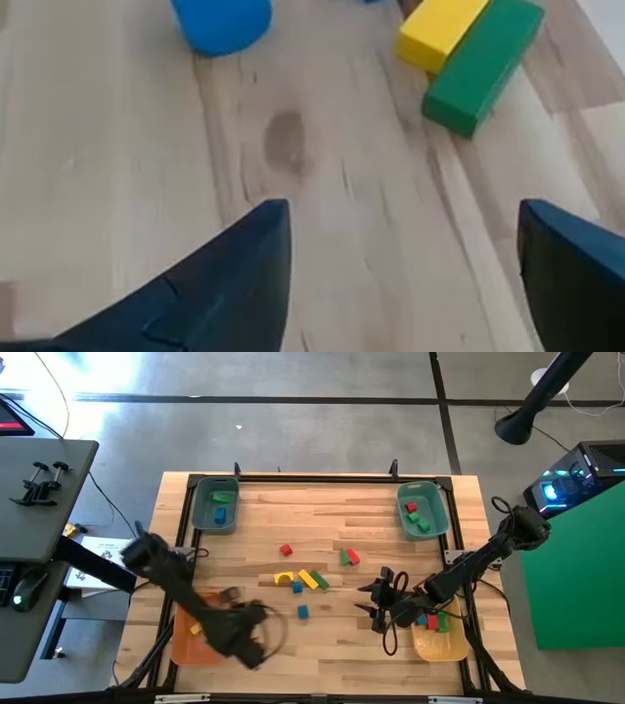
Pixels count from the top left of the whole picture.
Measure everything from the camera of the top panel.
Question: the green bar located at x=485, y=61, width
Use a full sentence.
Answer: The true width of the green bar located at x=485, y=61 is 1.0 inches.

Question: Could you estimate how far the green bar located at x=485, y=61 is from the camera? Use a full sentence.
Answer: The camera depth at the green bar located at x=485, y=61 is 9.8 inches.

